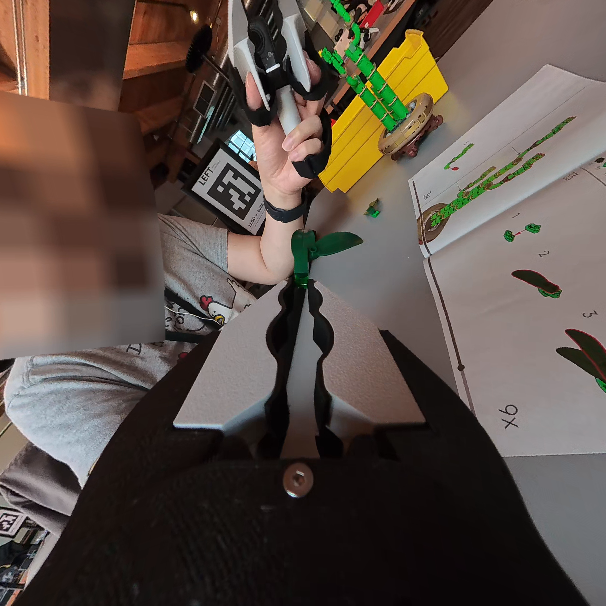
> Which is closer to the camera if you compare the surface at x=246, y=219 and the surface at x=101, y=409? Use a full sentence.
Of the surface at x=246, y=219 and the surface at x=101, y=409, the shallower in depth is the surface at x=101, y=409.
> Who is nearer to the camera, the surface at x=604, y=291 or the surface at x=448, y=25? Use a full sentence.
Comparing the surface at x=604, y=291 with the surface at x=448, y=25, the nearer to the camera is the surface at x=604, y=291.
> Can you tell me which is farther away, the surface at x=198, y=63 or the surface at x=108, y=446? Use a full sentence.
Checking the surface at x=198, y=63 against the surface at x=108, y=446, the farther from the camera turns out to be the surface at x=198, y=63.
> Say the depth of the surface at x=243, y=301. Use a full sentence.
The distance between the lens and the surface at x=243, y=301 is 540 mm.
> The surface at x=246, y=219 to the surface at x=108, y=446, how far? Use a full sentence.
Between the surface at x=246, y=219 and the surface at x=108, y=446, the distance is 990 mm.
